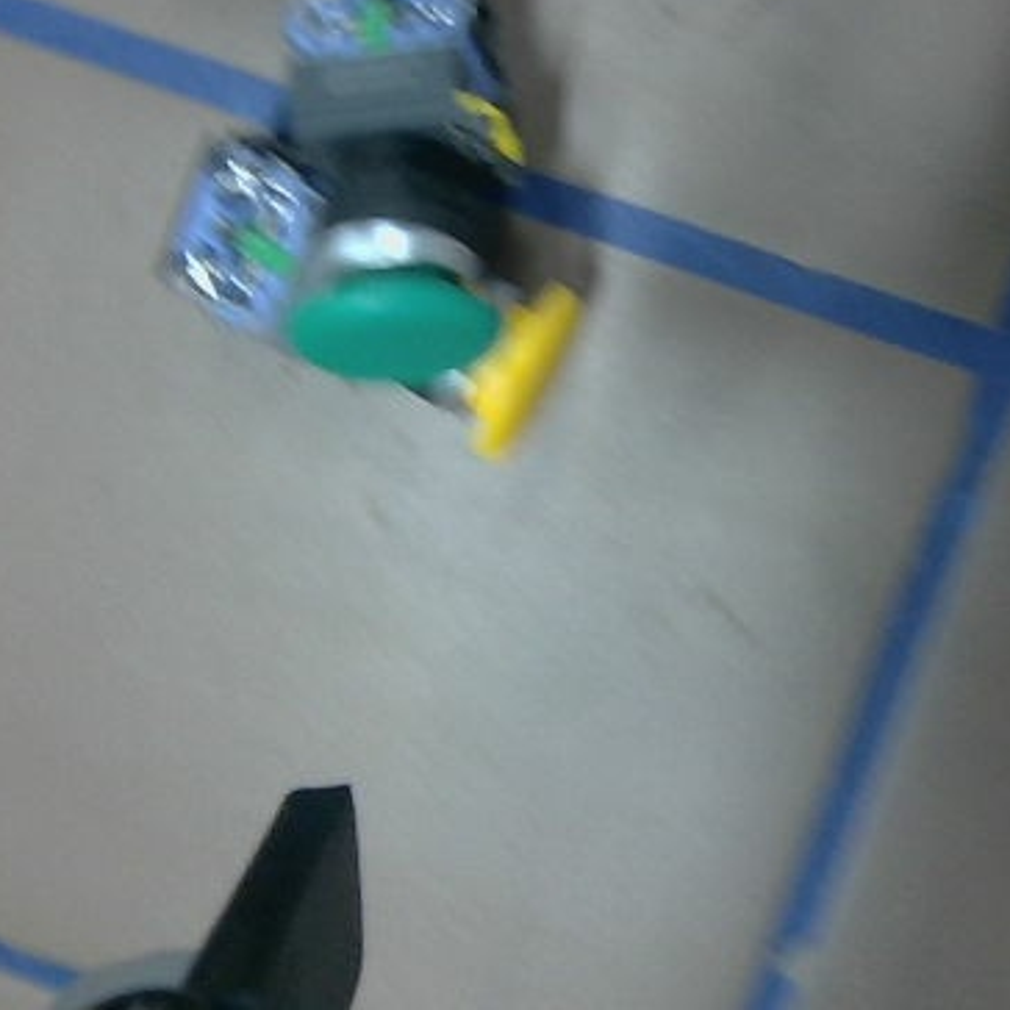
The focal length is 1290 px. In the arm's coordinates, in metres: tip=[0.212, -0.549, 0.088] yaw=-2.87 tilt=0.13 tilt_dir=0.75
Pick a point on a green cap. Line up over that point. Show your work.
Green cap: pixel (389, 323)
Where the gripper would land: (765, 512)
Offset right in the picture ~ -0.073 m
Offset up in the picture ~ 0.047 m
Picture right, in the arm's axes = (cos(yaw), sin(yaw)) = (cos(-2.87), sin(-2.87)) = (-0.963, -0.268)
Picture up, in the arm's axes = (-sin(yaw), cos(yaw)) = (0.268, -0.963)
Move = offset right * picture right + offset up * picture up = -0.073 * (-0.963, -0.268) + 0.047 * (0.268, -0.963) = (0.083, -0.026) m
New position = tip + move = (0.212, -0.549) + (0.083, -0.026) = (0.295, -0.575) m
Distance to move = sqrt(0.083**2 + (-0.026)**2) = 0.087 m
Lined up before the move (within 0.02 m)? 0.087 >= 0.02, so no
